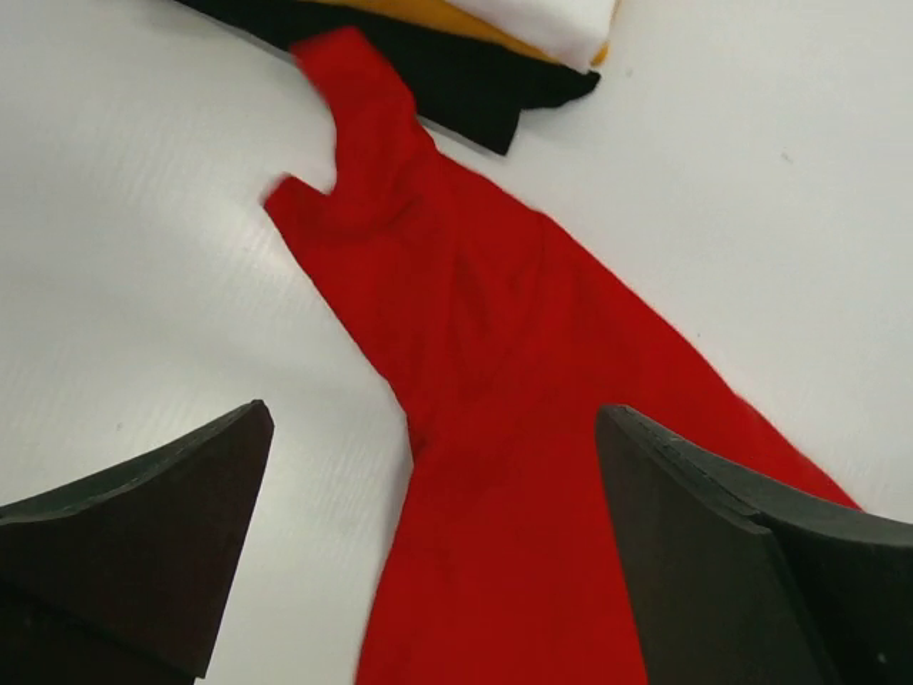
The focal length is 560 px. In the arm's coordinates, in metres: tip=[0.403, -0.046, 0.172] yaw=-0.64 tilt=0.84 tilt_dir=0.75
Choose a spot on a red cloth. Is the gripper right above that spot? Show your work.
Red cloth: at (500, 331)
Going straight down, the gripper lands at: (396, 373)
Error right in the picture ≈ 0.055 m
Error up in the picture ≈ 0.020 m
Picture right, in the arm's axes = (cos(yaw), sin(yaw)) = (cos(-0.64), sin(-0.64)) = (0.802, -0.597)
Picture up, in the arm's axes = (-sin(yaw), cos(yaw)) = (0.597, 0.802)
Move = error right × picture right + error up × picture up = 0.055 × (0.802, -0.597) + 0.020 × (0.597, 0.802) = (0.056, -0.017) m
Target = tip + move = (0.403, -0.046) + (0.056, -0.017) = (0.459, -0.063) m
Distance to move = √(0.056² + (-0.017)²) = 0.059 m
Lined up (within 0.02 m)? 0.059 ≥ 0.02, so no
